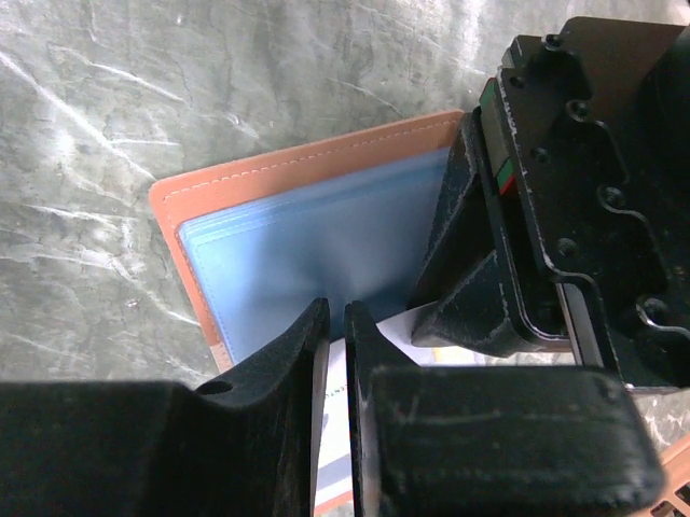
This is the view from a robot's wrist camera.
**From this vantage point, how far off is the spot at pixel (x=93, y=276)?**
About 12.9 cm.

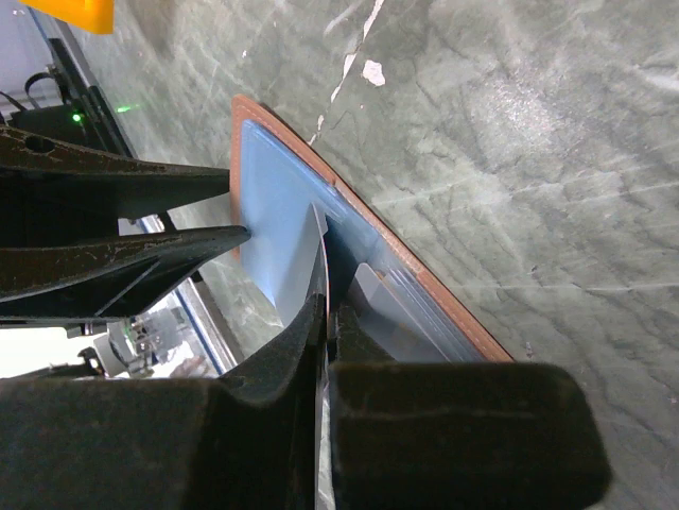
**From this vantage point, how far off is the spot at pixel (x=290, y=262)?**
About 18.5 cm.

